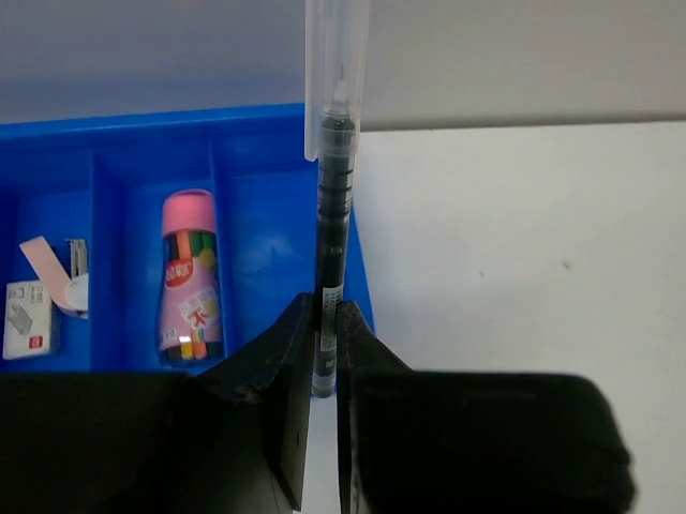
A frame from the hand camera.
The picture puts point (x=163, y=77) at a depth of 12.3 in.
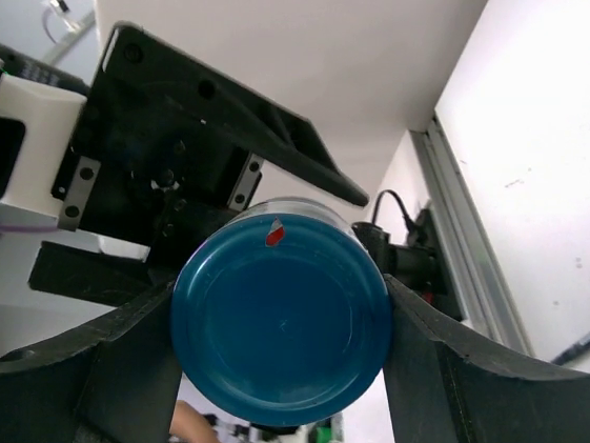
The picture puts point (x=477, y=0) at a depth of 23.2 in.
